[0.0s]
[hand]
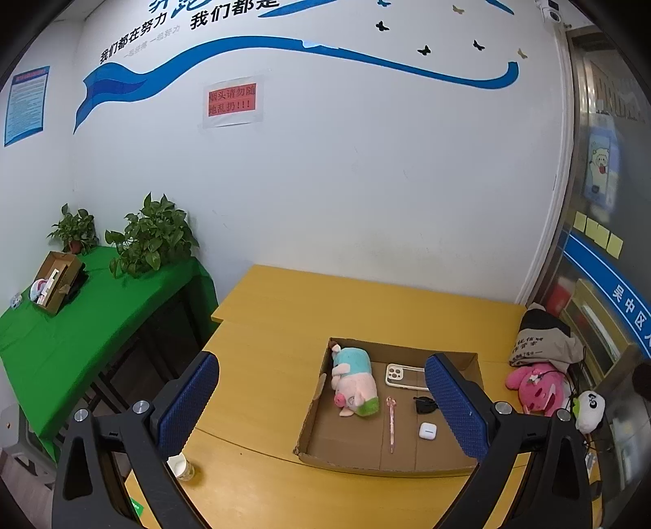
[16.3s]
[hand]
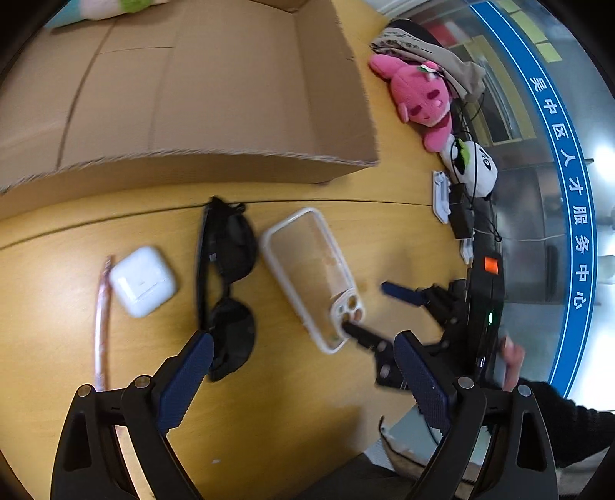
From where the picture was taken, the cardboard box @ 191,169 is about 137 mm away.
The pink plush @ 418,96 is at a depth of 312 mm.
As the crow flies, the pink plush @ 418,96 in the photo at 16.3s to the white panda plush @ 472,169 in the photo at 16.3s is 250 mm.
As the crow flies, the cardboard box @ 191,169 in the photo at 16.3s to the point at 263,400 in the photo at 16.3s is 220 mm.
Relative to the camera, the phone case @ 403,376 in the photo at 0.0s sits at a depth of 668 mm.
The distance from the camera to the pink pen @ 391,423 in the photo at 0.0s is 544 mm.
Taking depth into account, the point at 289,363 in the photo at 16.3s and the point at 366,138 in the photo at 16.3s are 243 mm apart.
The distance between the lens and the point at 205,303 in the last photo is 176 mm.
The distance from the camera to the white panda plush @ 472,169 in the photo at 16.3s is 435 mm.
